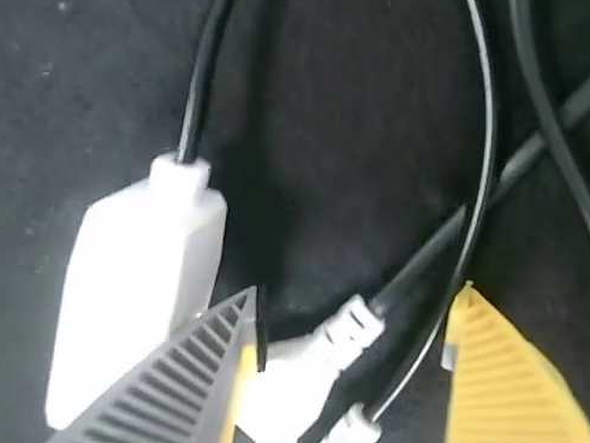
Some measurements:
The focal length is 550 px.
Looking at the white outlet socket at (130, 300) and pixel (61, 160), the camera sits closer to the white outlet socket at (130, 300).
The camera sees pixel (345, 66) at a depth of 10.5 cm.
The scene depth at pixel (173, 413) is 8.9 cm.
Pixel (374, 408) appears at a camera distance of 12.8 cm.
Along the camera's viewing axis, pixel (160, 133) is 11.3 cm out.
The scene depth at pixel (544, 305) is 11.5 cm.
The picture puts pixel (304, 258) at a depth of 11.8 cm.
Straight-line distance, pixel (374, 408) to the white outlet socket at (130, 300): 6.4 cm.
